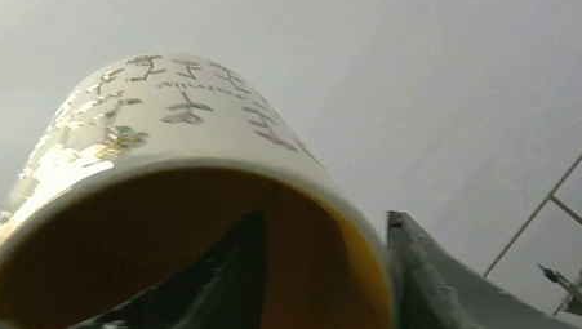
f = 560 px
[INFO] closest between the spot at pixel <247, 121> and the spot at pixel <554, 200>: The spot at pixel <247, 121>
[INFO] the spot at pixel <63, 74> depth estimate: 72.3 cm
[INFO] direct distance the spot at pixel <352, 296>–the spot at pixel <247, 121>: 5.0 cm
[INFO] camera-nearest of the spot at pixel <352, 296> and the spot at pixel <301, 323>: The spot at pixel <352, 296>
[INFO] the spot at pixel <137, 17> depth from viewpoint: 68.7 cm
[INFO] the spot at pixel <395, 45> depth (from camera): 63.3 cm
